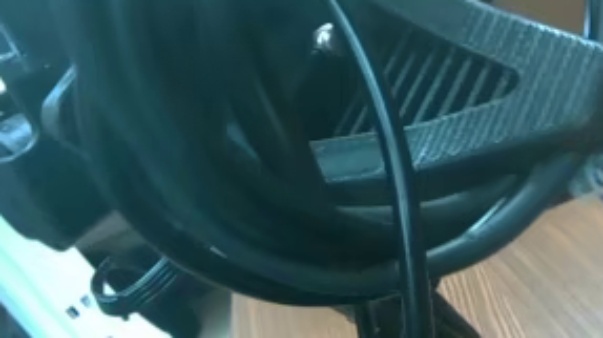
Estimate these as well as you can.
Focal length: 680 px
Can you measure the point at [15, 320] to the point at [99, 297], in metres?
0.054 m.
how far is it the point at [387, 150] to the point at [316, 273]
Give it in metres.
0.019 m.
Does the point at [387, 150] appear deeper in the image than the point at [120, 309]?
No.
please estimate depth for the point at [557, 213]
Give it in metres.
0.725 m.
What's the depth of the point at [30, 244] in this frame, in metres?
0.466 m.
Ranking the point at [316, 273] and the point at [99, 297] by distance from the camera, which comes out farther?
The point at [99, 297].
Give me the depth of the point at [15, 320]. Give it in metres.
0.470 m.
